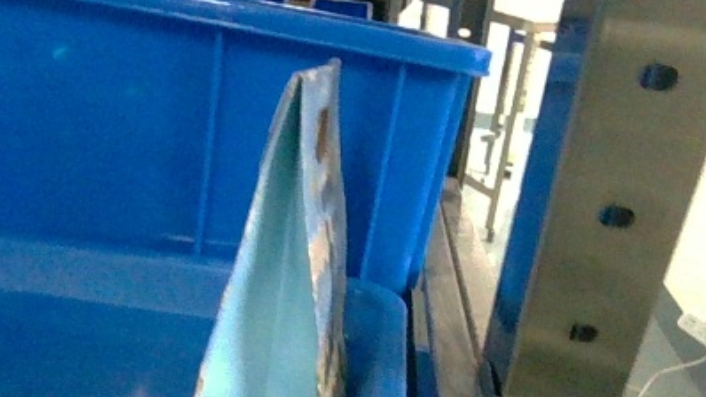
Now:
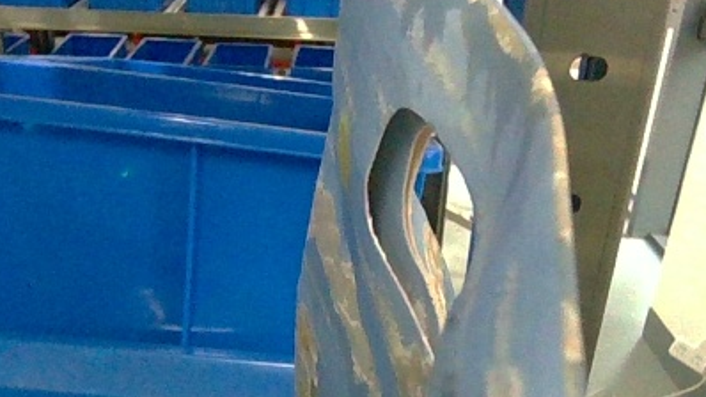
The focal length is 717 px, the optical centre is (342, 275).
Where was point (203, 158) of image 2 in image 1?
[228, 47]
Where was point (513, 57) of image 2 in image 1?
moved
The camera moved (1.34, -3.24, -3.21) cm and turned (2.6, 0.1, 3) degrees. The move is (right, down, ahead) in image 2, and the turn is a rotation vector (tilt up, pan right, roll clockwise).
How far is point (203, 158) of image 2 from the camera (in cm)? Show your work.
Match in image 1: (228, 47)
Lens distortion: small
With the camera's turn undone = (228, 47) rotated by (-2.6, -0.1, -3) degrees = (217, 88)
Shift in y = 88 - 158 = -70 px
Pixels from centre = 88 - 275 = -187 px
Depth = (focal length * move down - pixels from centre * move ahead) / shift = (717 * (-3.24) - (-187) * (-3.21)) / (-70) = (-2323.08 - 600.27) / (-70) = -2923.35 / (-70) = 41.8 cm
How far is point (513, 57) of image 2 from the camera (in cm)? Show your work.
Match in image 1: it moved, so can't triangulate
Estimated depth: about 6.8 cm
